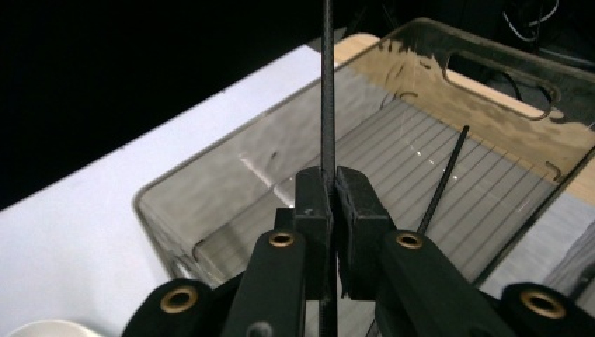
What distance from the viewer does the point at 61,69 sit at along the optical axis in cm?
32.5

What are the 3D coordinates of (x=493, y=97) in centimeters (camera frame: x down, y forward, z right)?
(-5.8, 24.7, 15.9)

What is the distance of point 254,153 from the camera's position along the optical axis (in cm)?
22.4

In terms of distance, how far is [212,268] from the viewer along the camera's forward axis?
0.223 meters

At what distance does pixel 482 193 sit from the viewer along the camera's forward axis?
0.228 meters

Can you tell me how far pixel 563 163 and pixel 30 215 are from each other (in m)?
0.447

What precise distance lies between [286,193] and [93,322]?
16.5cm

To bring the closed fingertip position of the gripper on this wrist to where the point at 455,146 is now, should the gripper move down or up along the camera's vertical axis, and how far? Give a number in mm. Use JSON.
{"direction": "up", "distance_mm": 25}

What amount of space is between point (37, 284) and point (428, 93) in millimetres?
367

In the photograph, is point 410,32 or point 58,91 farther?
point 58,91

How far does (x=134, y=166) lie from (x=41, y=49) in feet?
0.507

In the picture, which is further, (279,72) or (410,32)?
(279,72)

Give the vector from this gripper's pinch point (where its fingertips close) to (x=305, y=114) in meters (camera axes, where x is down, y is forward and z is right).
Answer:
(-0.048, 0.122, -0.003)

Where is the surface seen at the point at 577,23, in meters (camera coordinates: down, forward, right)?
(-0.555, 1.163, 1.070)

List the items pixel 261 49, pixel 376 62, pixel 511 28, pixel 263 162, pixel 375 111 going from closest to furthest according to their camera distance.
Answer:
pixel 263 162 < pixel 376 62 < pixel 375 111 < pixel 261 49 < pixel 511 28

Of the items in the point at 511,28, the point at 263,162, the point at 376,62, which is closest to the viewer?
the point at 263,162

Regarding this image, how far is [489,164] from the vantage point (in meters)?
0.242

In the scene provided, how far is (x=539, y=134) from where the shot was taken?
229mm

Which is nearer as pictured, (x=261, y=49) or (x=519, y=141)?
(x=519, y=141)

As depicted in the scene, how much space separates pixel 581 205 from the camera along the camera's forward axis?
21.1 cm

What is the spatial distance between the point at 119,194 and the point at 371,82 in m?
0.249

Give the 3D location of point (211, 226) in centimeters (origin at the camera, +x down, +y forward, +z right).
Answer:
(4.5, 23.6, -6.7)

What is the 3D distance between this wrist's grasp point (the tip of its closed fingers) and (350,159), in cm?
15.7

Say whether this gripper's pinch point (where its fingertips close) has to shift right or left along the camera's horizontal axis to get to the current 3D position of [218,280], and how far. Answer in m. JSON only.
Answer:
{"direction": "left", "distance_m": 0.065}

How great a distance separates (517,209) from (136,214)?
0.821 ft

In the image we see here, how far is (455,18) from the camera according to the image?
3.471 feet

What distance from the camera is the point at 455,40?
0.779 ft
